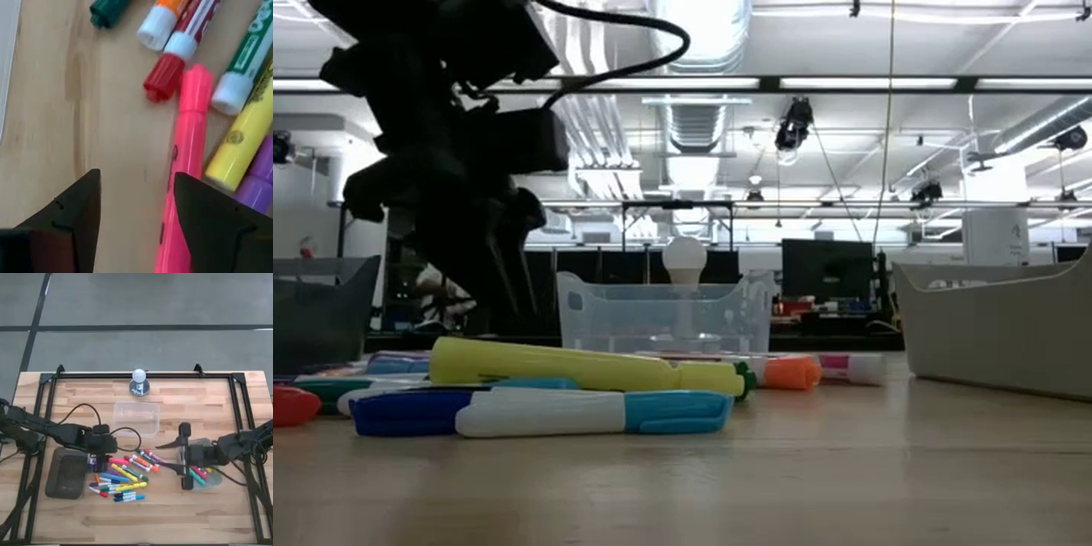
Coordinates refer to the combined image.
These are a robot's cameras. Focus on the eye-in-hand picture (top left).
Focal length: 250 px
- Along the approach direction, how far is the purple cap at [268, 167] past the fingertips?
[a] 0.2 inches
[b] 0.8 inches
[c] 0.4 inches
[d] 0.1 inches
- b
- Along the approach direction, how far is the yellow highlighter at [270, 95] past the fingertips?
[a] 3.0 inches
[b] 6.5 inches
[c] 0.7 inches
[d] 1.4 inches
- d
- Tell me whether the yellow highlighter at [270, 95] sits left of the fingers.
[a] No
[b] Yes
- a
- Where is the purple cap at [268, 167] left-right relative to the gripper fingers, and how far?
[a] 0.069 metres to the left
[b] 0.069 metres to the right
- b
